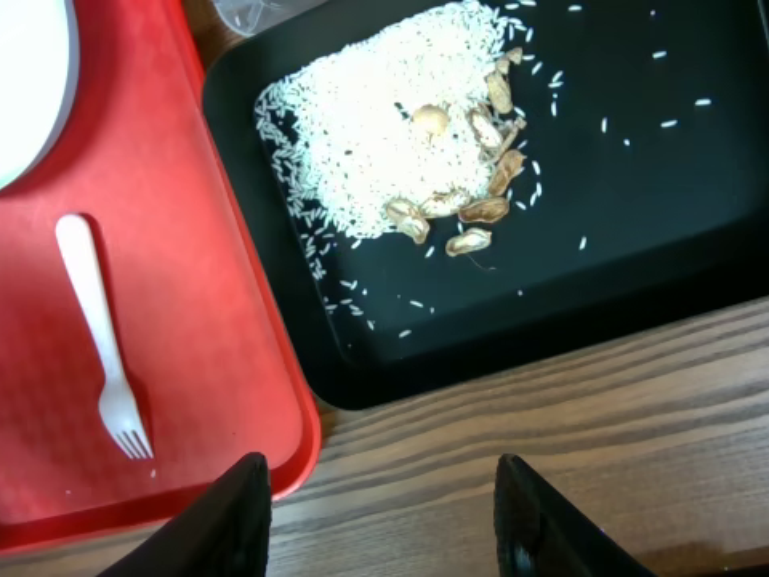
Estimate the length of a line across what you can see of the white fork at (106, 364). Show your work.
True size ≈ 15.8 cm
Edge pixels: (65, 215), (133, 458)
Size in pixels = √((133 − 65)² + (458 − 215)²) = 252 px
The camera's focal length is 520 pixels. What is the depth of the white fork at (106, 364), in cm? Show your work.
Distance from the camera = focal length × true size / size in pixels = 520 × 15.8 / 252 = 32.6 cm
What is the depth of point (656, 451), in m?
0.282
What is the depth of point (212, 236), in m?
0.300
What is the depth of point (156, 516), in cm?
33.1
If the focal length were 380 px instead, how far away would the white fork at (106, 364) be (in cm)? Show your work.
Distance from the camera = focal length × true size / size in pixels = 380 × 15.8 / 252 = 23.8 cm
